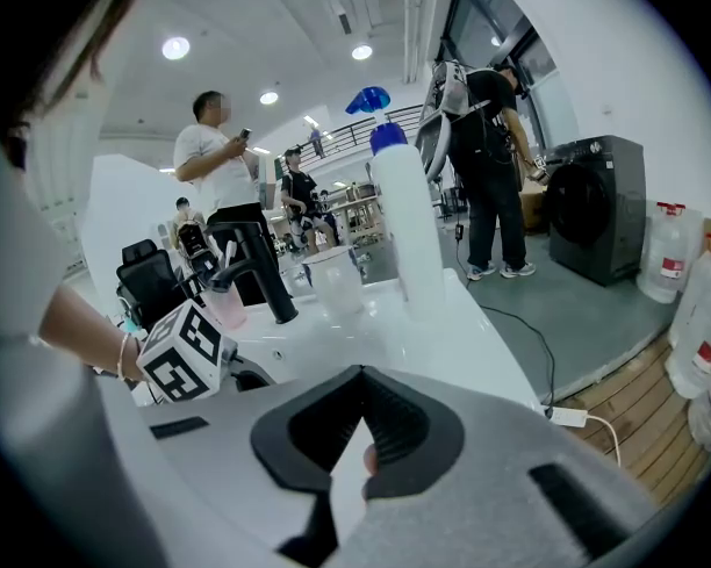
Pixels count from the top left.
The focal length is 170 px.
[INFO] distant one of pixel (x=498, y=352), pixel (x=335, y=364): pixel (x=335, y=364)
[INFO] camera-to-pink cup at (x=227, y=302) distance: 32 cm
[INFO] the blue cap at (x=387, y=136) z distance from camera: 13 cm
